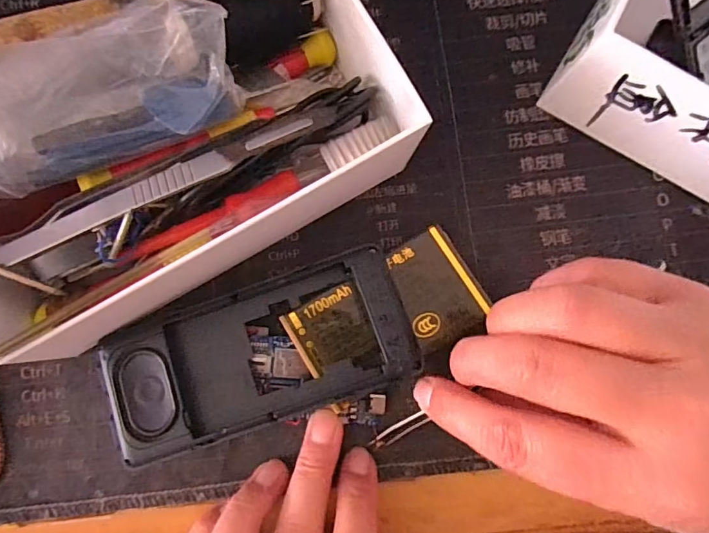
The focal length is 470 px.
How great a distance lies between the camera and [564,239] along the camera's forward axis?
0.22 m

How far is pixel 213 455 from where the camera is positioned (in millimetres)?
194

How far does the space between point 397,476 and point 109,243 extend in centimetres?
15.0

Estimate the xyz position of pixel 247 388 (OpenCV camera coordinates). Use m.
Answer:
(-0.044, 0.049, 0.186)

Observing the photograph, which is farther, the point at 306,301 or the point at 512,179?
the point at 512,179

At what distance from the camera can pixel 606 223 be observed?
0.23 m

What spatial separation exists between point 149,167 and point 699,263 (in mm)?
238

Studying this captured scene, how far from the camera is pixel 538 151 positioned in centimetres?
22.6

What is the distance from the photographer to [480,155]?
222mm

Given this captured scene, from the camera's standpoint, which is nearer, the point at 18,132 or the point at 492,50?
the point at 18,132

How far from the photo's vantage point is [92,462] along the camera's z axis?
19.1cm

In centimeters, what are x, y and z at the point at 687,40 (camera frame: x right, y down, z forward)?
(12.5, -8.6, 19.7)

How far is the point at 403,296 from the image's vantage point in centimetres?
20.3

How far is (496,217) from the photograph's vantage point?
0.22 meters

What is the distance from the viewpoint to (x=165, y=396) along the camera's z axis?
17.9 cm

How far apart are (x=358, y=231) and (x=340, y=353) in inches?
2.19

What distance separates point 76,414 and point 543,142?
9.50 inches

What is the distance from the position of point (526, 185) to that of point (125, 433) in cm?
20.1

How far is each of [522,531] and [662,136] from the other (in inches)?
6.88

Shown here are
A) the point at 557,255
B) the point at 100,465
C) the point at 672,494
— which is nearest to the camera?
the point at 672,494

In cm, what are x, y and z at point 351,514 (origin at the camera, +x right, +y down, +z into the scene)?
(-0.2, 9.3, 17.7)

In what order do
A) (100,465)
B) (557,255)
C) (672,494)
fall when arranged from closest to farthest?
(672,494), (100,465), (557,255)

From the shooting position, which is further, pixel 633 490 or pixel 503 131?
pixel 503 131
